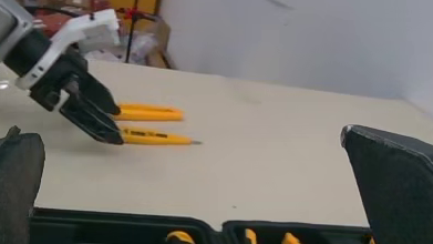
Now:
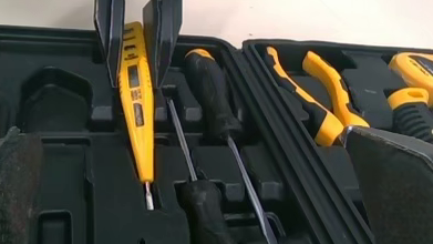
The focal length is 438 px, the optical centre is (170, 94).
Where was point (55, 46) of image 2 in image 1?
[41, 225]
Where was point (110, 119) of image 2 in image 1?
out of view
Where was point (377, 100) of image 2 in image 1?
out of view
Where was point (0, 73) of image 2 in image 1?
out of view
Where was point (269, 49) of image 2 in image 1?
[248, 231]
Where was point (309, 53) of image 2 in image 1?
[287, 235]
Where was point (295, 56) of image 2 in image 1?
[273, 237]
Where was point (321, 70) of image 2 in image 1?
out of view
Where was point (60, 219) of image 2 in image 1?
out of view
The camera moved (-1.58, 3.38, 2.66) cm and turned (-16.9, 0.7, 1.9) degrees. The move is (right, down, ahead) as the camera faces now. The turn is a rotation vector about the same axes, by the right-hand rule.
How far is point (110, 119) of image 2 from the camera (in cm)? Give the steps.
Match in image 1: out of view, so can't triangulate
Depth by eye ≈ 24.3 cm
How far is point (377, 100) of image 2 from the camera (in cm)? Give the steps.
Match in image 1: out of view, so can't triangulate
Depth by eye ≈ 29.1 cm
